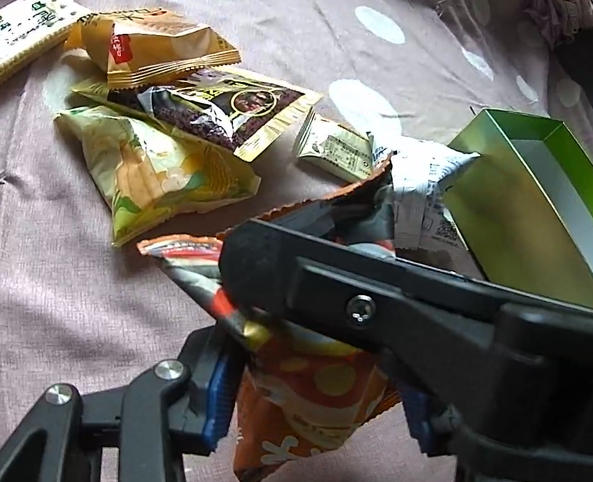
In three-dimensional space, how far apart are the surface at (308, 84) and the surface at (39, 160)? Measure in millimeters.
about 196 mm

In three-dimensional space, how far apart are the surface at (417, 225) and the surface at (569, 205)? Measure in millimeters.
about 270 mm

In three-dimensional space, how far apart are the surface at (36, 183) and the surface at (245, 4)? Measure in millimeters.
about 244 mm

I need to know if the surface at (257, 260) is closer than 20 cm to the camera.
yep

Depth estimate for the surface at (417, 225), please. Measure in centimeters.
about 20.4 cm

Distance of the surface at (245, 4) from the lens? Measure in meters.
about 0.293 m

